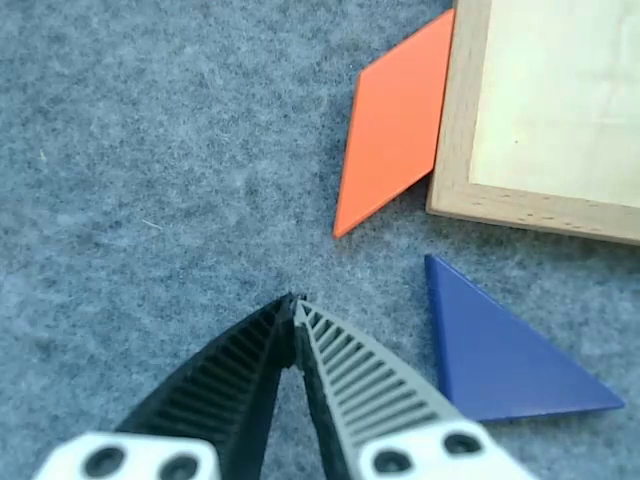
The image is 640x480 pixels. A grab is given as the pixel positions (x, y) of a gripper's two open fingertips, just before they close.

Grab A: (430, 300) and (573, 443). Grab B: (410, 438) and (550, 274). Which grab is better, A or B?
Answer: B

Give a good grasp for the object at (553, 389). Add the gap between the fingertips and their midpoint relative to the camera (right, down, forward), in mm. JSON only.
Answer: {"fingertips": [[432, 435], [544, 291]], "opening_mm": 51, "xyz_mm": [47, 34, 126]}

